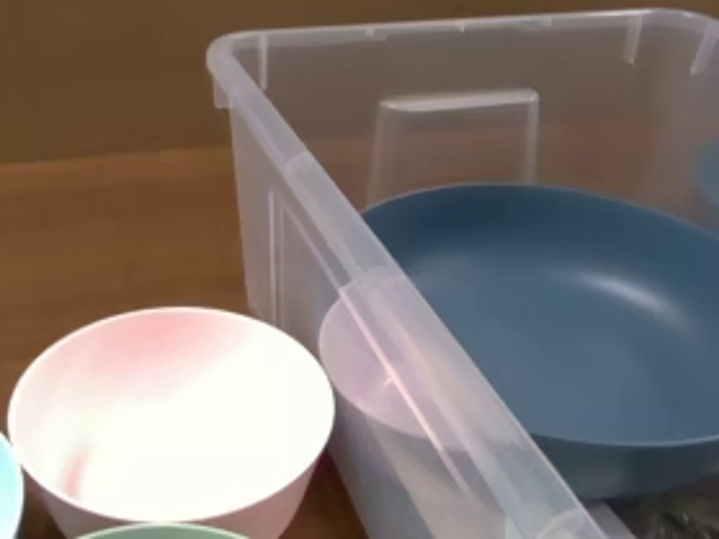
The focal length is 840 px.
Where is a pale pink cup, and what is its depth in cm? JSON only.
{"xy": [171, 413], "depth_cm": 35.9}
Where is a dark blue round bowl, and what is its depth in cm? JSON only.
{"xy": [640, 341], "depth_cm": 37.3}
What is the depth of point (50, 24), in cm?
55.8
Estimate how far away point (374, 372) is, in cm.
26.4
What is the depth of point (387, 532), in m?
0.288
